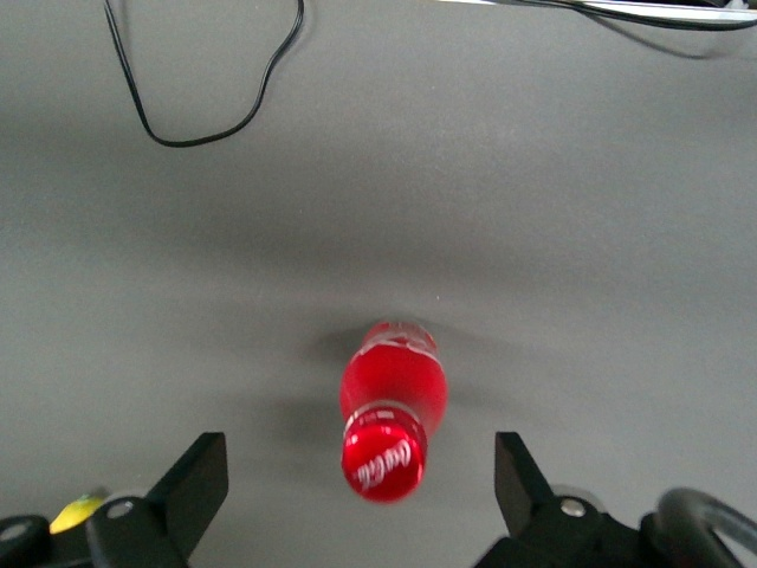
Please say whether the red cap at (385, 438) is narrow enough for gripper fingers that open to 40mm.
Yep

The bottle at (393, 395) needs to end up where the red cap at (385, 438) is; how far left/right, up/down and forward/back should it go by the camera's axes?
3mm to the left, then 6mm down, then 30mm back

